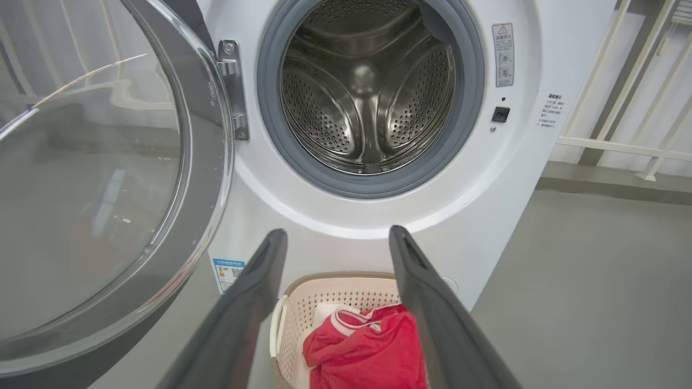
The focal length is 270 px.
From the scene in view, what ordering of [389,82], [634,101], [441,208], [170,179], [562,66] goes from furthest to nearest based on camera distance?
1. [634,101]
2. [389,82]
3. [441,208]
4. [562,66]
5. [170,179]

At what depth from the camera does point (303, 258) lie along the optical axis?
0.503 meters

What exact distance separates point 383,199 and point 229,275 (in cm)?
35.2

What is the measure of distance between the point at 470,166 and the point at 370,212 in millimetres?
180

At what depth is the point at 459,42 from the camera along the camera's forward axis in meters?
0.329

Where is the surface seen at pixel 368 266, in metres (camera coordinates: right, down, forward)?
(0.048, 0.150, 0.506)

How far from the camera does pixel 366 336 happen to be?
371 millimetres

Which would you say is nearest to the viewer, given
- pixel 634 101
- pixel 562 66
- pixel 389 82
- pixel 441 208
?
pixel 562 66

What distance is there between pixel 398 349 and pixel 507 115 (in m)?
0.365

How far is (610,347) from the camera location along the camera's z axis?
521 mm

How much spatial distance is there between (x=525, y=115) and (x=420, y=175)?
168 millimetres

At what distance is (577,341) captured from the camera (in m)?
0.533

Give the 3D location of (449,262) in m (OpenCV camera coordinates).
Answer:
(0.200, 0.142, 0.497)

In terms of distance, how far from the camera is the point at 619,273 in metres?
0.724

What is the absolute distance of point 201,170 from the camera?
277mm

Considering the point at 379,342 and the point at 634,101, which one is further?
the point at 634,101

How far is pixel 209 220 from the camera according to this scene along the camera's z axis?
0.249 m

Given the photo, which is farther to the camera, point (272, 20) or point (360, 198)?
point (360, 198)

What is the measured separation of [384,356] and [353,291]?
0.163m

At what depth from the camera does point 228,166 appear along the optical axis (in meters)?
0.264

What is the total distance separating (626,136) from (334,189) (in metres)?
1.594

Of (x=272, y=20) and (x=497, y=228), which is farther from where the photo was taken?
(x=497, y=228)

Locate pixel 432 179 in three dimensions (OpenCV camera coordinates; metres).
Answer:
(0.146, -0.015, 0.434)
